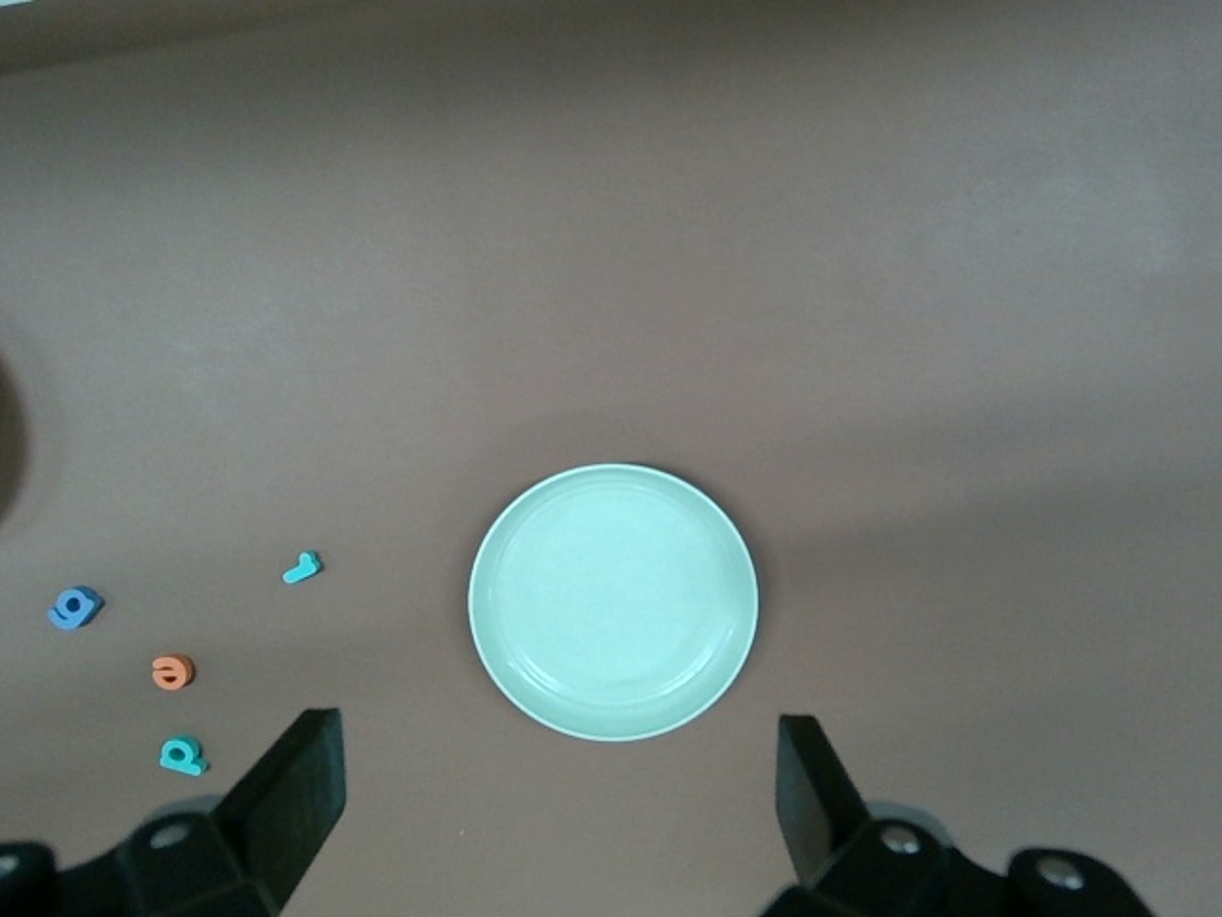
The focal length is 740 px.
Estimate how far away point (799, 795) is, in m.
0.130
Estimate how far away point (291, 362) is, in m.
0.509
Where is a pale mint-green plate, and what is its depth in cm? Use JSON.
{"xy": [613, 577], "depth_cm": 52.4}
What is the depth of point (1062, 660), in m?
0.531
